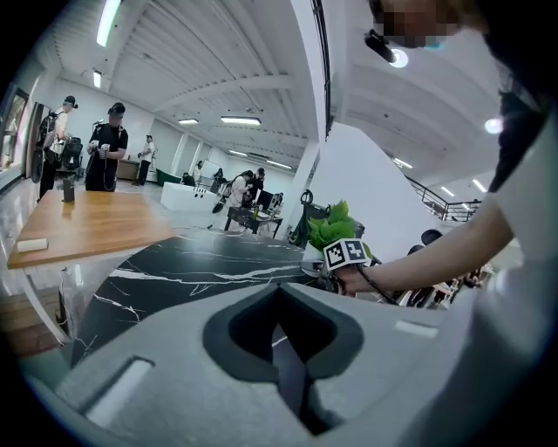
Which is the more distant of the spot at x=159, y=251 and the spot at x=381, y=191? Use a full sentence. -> Between the spot at x=159, y=251 and the spot at x=381, y=191, the one lying at greater depth is the spot at x=381, y=191.
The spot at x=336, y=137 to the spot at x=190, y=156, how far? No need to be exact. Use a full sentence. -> A string stretched from the spot at x=336, y=137 to the spot at x=190, y=156 would measure 570 cm.
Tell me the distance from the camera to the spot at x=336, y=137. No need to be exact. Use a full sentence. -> The image puts the spot at x=336, y=137 at a depth of 347 cm.
